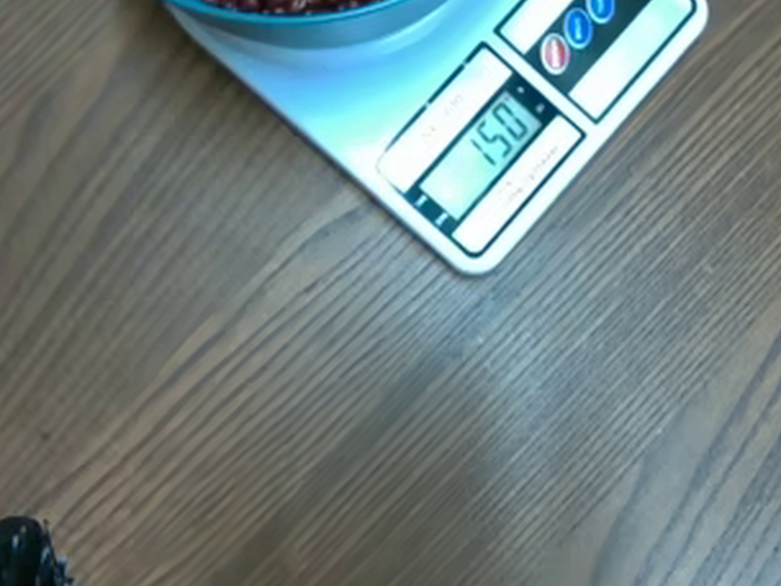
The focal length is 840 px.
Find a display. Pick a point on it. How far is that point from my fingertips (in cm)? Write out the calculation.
Where the fingertips would meet: at (457, 568), depth ~ 9.5 cm
Display: at (494, 140), depth ~ 32.9 cm
Forward = object depth - fingertip depth = 32.9 - 9.5 = 23.4 cm
Right of the fingertips ~ 1.2 cm
Down from the fingertips ~ -8.6 cm
Straight-line distance = sqrt(forward**2 + right**2 + down**2) = sqrt(23.4**2 + 1.2**2 + (-8.6)**2) = 25.0 cm
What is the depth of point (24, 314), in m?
0.334
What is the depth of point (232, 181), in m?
0.343
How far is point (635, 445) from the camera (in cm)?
33.3
